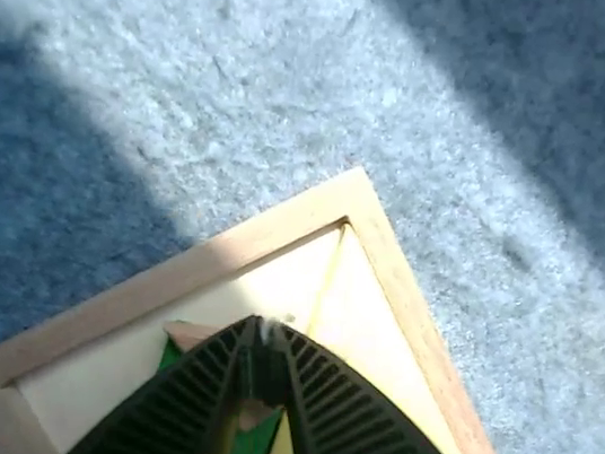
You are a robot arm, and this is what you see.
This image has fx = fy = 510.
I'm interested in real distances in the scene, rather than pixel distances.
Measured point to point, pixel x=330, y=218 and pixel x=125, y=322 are 61 mm apart.
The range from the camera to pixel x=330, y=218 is 138 mm.
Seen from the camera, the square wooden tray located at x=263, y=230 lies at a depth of 137 mm.
